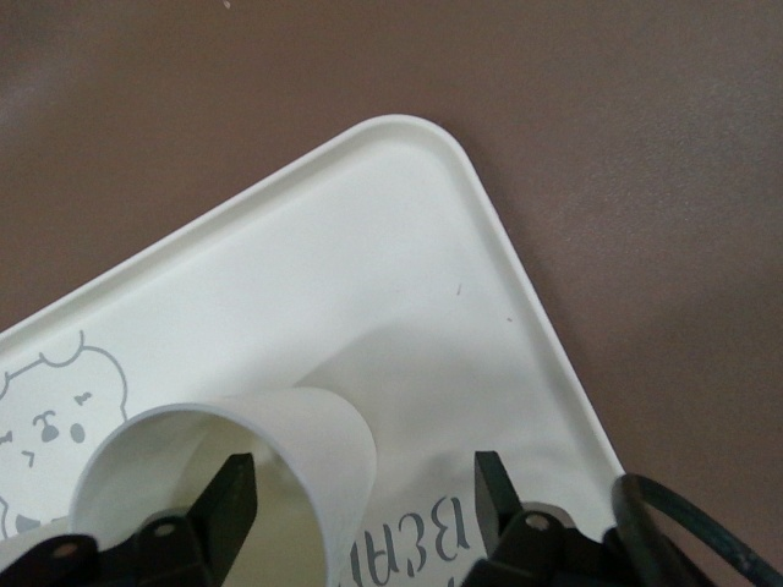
Give the lateral move that would center the gripper on the tray at (360,275). -> 0.3 cm to the left
how far is the tray at (360,275) off the gripper line vertically in the hand cam -> 6.4 cm up
if the hand moves 3 cm straight ahead, does it still fall short of the tray at (360,275)
Return a boolean. -> True
